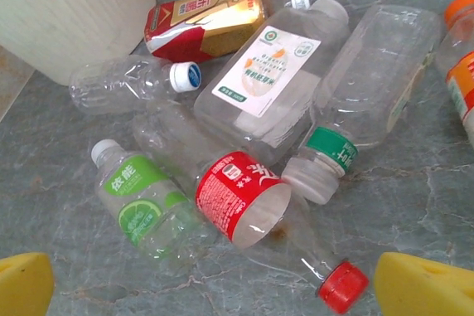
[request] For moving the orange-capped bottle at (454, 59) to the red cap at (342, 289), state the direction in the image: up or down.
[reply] down
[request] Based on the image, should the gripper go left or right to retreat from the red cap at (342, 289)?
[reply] left
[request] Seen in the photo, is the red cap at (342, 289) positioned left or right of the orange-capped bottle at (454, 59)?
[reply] left
